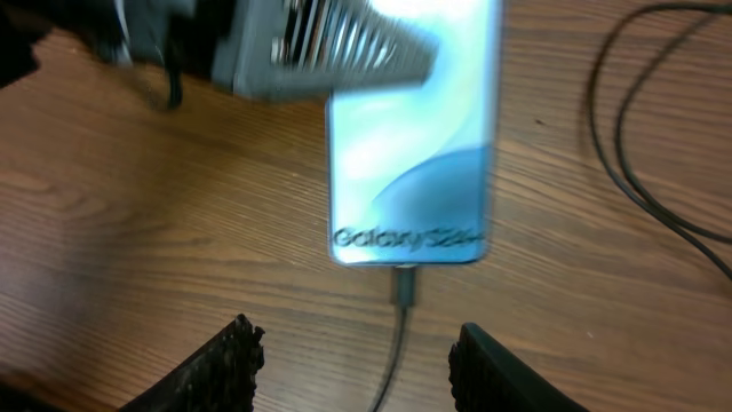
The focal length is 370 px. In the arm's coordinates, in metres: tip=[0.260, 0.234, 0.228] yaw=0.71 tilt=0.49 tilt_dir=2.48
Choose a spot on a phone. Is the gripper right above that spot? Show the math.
Phone: at (410, 132)
Spot straight below the gripper: (391, 258)
Error right in the picture ~ 0.014 m
Error up in the picture ~ 0.073 m
Picture right, in the arm's axes = (cos(yaw), sin(yaw)) = (cos(0.71), sin(0.71)) = (0.758, 0.652)
Picture up, in the arm's axes = (-sin(yaw), cos(yaw)) = (-0.652, 0.758)
Move = error right * picture right + error up * picture up = 0.014 * (0.758, 0.652) + 0.073 * (-0.652, 0.758) = (-0.037, 0.064) m
Target = tip + move = (0.260, 0.234) + (-0.037, 0.064) = (0.223, 0.298) m
Length of the move = sqrt((-0.037)**2 + 0.064**2) = 0.074 m
Lined up (within 0.02 m)? 0.074 >= 0.02, so no
